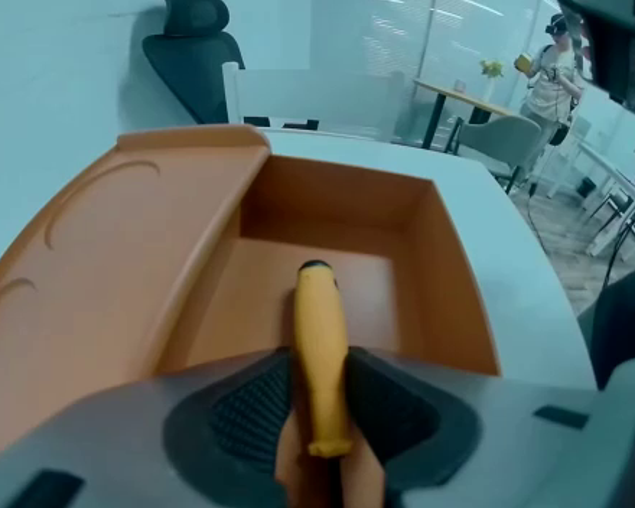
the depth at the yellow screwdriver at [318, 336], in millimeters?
102 mm
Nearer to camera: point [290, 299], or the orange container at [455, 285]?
the orange container at [455, 285]
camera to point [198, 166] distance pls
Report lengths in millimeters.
115 mm
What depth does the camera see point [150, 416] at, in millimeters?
40 mm
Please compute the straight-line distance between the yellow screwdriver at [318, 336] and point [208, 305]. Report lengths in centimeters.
7.1 cm
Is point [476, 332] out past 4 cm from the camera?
yes
